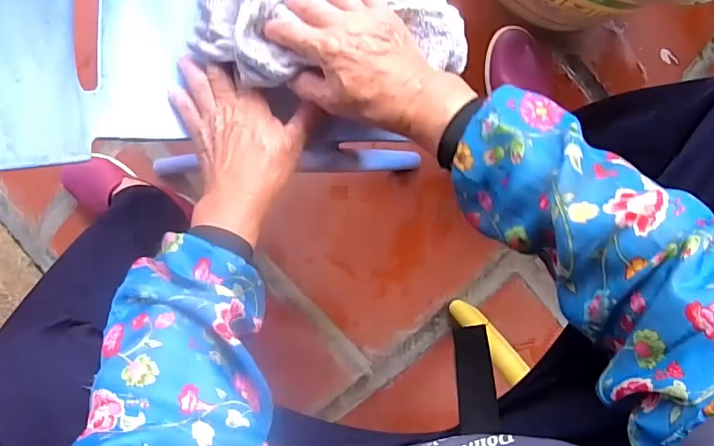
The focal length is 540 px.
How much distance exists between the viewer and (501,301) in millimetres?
759

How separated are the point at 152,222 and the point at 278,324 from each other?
0.857 ft

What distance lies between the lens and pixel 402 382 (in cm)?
77.0

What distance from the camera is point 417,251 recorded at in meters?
0.748

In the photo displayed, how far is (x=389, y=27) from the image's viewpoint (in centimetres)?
38.9

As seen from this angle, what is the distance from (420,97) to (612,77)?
0.475 metres

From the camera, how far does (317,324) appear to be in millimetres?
763

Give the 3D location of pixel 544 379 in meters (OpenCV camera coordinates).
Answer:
(0.149, 0.121, 0.397)

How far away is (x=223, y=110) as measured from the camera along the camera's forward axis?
1.445 ft

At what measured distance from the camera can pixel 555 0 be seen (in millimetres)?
545

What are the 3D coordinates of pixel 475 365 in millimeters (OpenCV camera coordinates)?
(103, 121, 447)

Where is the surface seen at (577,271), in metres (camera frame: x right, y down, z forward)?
(0.129, 0.027, 0.296)

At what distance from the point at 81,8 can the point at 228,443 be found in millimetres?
371

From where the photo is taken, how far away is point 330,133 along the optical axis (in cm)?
45.6

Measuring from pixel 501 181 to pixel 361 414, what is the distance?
0.550 meters

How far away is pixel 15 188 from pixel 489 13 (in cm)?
77.6

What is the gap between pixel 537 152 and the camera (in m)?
0.314

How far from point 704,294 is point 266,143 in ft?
1.092
